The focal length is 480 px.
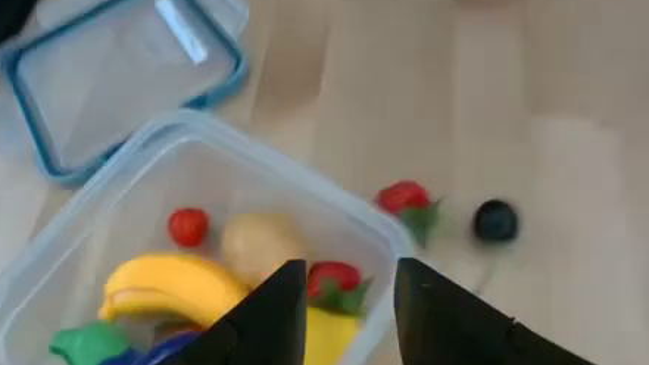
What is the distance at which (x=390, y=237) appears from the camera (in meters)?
0.215

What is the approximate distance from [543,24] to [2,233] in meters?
0.413

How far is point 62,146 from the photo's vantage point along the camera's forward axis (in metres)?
0.346

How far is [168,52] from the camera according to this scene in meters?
0.382

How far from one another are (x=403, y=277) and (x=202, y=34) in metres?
0.340

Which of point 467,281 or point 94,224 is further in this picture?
point 94,224

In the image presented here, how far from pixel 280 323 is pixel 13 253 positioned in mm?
307

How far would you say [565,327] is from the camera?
0.251 meters

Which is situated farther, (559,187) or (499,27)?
(499,27)

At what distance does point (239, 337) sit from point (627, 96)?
0.335m

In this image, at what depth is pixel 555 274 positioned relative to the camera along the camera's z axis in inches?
10.43

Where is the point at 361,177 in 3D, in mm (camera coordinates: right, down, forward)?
(23, -3, 309)

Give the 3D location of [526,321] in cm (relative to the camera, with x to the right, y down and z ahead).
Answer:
(10.6, 7.4, 25.4)

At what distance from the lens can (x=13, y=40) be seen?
1.329 feet

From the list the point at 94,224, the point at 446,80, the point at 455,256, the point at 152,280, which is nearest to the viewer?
the point at 152,280

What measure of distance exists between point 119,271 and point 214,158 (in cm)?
10.0

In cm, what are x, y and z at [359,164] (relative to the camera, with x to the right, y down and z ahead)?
(2.3, -1.2, 31.5)

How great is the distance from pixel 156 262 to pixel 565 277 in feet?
0.737

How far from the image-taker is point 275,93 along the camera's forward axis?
13.89 inches

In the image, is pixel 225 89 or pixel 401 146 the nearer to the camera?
pixel 401 146

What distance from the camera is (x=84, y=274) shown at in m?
0.292

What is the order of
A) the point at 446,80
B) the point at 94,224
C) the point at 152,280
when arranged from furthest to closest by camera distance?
the point at 446,80 > the point at 94,224 > the point at 152,280

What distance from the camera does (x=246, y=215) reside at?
0.266 metres
